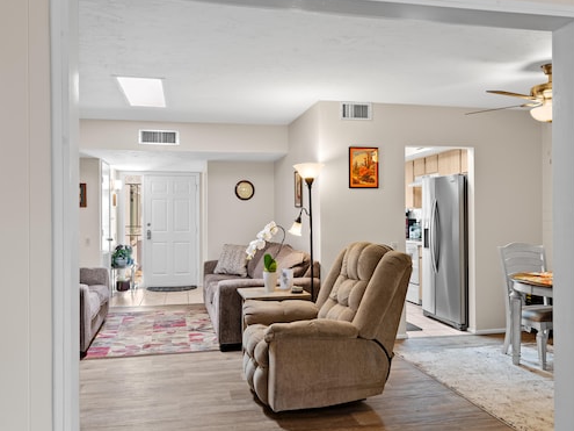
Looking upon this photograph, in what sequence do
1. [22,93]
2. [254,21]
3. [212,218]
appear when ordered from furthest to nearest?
[212,218], [254,21], [22,93]

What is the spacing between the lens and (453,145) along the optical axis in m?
5.58

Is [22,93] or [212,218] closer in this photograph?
[22,93]

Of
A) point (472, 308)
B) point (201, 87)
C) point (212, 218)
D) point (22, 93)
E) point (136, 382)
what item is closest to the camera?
point (22, 93)

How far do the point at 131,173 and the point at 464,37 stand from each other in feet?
23.9

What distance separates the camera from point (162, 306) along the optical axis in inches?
286

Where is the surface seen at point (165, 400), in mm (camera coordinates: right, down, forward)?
(-871, 1320, 3596)

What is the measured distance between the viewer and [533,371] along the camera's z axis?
13.9 feet

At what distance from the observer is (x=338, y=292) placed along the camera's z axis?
12.4ft

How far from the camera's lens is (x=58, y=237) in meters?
1.52

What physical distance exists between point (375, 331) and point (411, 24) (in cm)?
201

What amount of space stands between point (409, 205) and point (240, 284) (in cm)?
393

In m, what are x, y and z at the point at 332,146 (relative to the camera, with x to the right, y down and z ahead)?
(0.47, -0.72, 5.27)

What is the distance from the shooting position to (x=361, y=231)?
17.5ft

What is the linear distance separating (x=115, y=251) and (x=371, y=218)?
496cm

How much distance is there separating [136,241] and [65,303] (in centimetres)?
907

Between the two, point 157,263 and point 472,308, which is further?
point 157,263

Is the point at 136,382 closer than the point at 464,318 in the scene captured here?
Yes

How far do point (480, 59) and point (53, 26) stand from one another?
132 inches

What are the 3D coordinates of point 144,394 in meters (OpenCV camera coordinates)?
(-1.05, 1.32, 3.72)

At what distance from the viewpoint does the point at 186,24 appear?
3240 mm

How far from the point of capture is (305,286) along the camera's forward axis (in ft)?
16.7

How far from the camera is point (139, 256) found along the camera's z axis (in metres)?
10.9
